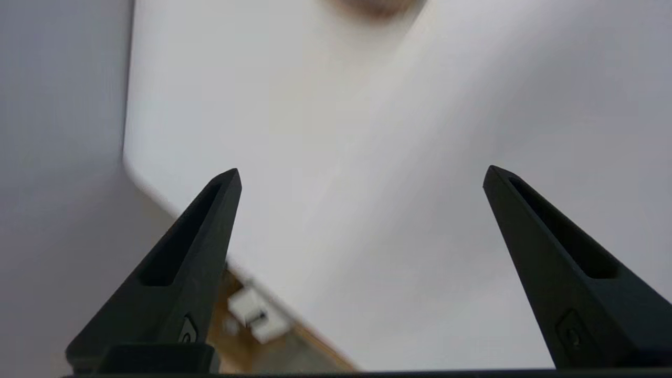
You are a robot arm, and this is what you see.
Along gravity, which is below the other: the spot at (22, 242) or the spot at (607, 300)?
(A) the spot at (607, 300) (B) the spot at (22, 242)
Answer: (B) the spot at (22, 242)
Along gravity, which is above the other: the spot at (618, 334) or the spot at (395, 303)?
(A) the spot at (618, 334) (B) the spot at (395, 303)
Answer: (A) the spot at (618, 334)
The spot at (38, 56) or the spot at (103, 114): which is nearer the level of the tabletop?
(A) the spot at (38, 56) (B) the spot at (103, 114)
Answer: (B) the spot at (103, 114)
